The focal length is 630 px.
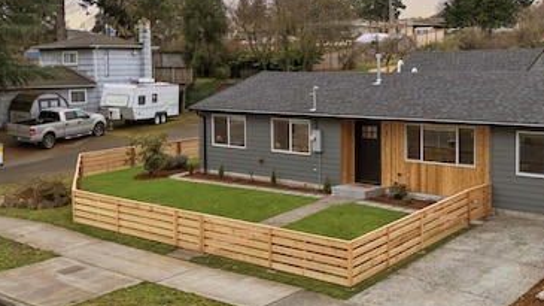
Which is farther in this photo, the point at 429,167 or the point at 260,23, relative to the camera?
the point at 260,23

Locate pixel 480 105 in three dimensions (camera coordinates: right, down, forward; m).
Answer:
(5.66, -1.29, 16.73)

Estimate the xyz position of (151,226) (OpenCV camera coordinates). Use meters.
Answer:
(-2.81, 1.70, 15.22)

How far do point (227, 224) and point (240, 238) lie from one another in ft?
1.52

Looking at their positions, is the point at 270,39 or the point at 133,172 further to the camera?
the point at 270,39

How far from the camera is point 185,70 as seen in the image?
4399cm

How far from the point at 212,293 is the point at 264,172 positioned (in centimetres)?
1005

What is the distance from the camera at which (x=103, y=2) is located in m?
47.9

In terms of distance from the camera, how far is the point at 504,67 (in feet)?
87.8

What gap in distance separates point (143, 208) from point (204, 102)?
8.54 m

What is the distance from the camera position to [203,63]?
4887 cm

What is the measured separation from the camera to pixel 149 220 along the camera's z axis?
15.2 m

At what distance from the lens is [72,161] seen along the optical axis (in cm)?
2830

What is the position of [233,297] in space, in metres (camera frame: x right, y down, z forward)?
(-0.66, 2.52, 11.27)

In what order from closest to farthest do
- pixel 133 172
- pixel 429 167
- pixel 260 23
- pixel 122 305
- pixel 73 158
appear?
pixel 122 305
pixel 429 167
pixel 133 172
pixel 73 158
pixel 260 23

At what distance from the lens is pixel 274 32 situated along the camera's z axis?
1756 inches

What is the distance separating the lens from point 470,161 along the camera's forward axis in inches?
658

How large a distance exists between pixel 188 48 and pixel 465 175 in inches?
1360

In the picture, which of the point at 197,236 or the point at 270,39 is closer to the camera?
the point at 197,236

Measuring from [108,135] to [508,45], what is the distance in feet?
109

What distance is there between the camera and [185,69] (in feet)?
144

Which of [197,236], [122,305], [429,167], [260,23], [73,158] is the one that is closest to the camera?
[122,305]

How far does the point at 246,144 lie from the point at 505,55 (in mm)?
13315
